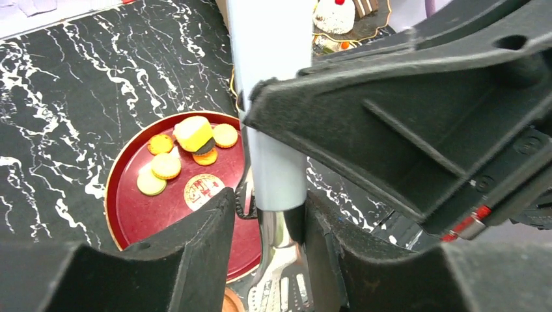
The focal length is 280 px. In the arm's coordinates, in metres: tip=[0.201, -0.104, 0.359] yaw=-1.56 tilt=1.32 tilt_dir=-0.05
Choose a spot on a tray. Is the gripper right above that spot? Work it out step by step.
Tray: at (140, 214)
Spot straight below the gripper: (266, 192)
Offset right in the image ≈ -0.122 m
Offset up in the image ≈ 0.059 m (as if seen from straight overhead; perspective puts the point's pixel below the landing spot)
Image right, in the arm's axes = (cos(yaw), sin(yaw)) = (cos(-1.56), sin(-1.56)) = (0.011, -1.000)
Image up, in the arm's axes = (-sin(yaw), cos(yaw)) = (1.000, 0.011)
Move = offset right · image right + offset up · image up = -0.122 · (0.011, -1.000) + 0.059 · (1.000, 0.011) = (0.058, 0.123) m
Target = tip + move = (0.201, -0.104) + (0.058, 0.123) = (0.259, 0.019) m
Distance to move = √(0.058² + 0.123²) = 0.136 m
Lined up (within 0.02 m)? 0.136 ≥ 0.02, so no
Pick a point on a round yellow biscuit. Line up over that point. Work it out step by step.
Round yellow biscuit: at (165, 162)
Spot straight below the gripper: (266, 192)
Offset right in the image ≈ -0.096 m
Offset up in the image ≈ 0.145 m
Image right, in the arm's axes = (cos(yaw), sin(yaw)) = (cos(-1.56), sin(-1.56)) = (0.011, -1.000)
Image up, in the arm's axes = (-sin(yaw), cos(yaw)) = (1.000, 0.011)
Move = offset right · image right + offset up · image up = -0.096 · (0.011, -1.000) + 0.145 · (1.000, 0.011) = (0.144, 0.098) m
Target = tip + move = (0.201, -0.104) + (0.144, 0.098) = (0.345, -0.006) m
Distance to move = √(0.144² + 0.098²) = 0.174 m
Lined up already (within 0.02 m)? 0.174 ≥ 0.02, so no
